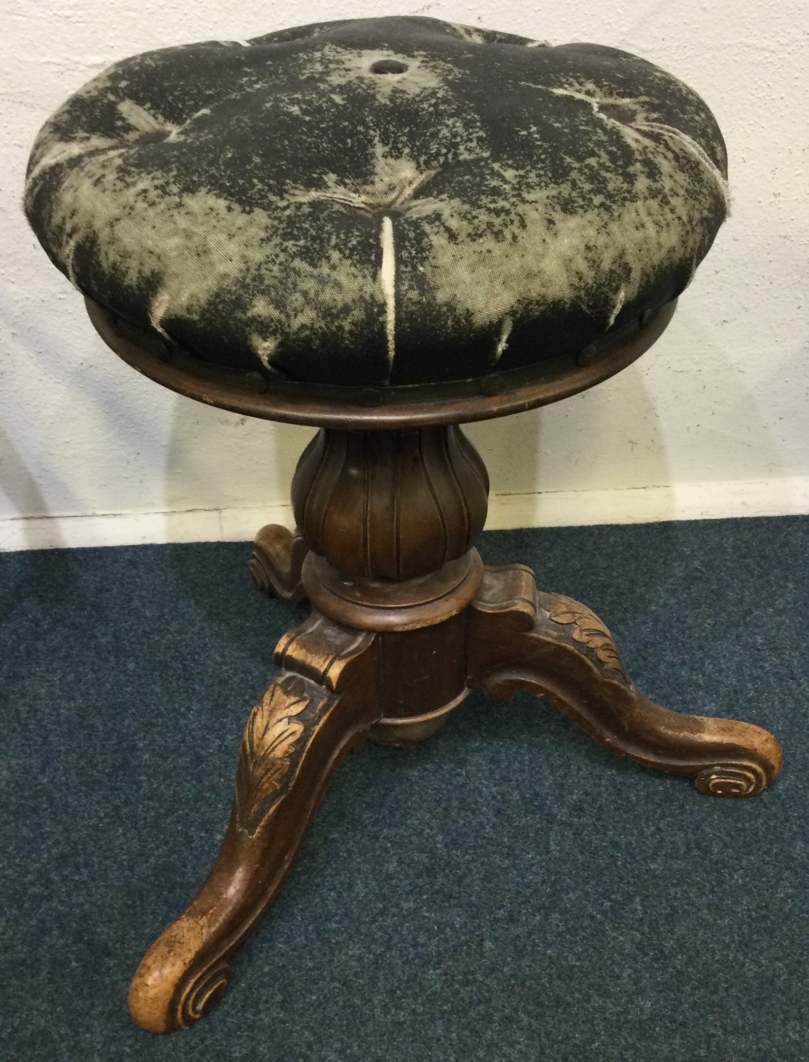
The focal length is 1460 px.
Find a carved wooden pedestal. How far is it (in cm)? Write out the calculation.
Position in the image: (400, 675)
Edge pixels: (129, 993), (528, 568)
Apparent size = √((528 - 129)² + (993 - 568)²) = 583 px
Real size ≈ 35.6 cm
Depth = focal length × real size / apparent size = 1460 × 35.6 / 583 = 89.2 cm
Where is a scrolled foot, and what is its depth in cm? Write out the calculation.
Position in the image: (263, 814)
Edge pixels: (158, 1031), (350, 630)
Apparent size = √((350 - 158)² + (1031 - 630)²) = 445 px
Real size ≈ 26.5 cm
Depth = focal length × real size / apparent size = 1460 × 26.5 / 445 = 86.9 cm
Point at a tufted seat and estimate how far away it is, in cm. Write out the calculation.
Position in the image: (381, 199)
Edge pixels: (25, 204), (721, 193)
Apparent size = √((721 - 25)² + (204 - 193)²) = 696 px
Real size ≈ 33.7 cm
Depth = focal length × real size / apparent size = 1460 × 33.7 / 696 = 70.7 cm
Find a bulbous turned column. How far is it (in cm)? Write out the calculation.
Position in the image: (389, 525)
Edge pixels: (389, 629), (392, 431)
Apparent size = √((392 - 389)² + (629 - 431)²) = 198 px
Real size ≈ 11.7 cm
Depth = focal length × real size / apparent size = 1460 × 11.7 / 198 = 86.3 cm
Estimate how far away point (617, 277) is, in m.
0.697
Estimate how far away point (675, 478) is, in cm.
122.5
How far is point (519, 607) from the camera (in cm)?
92.8
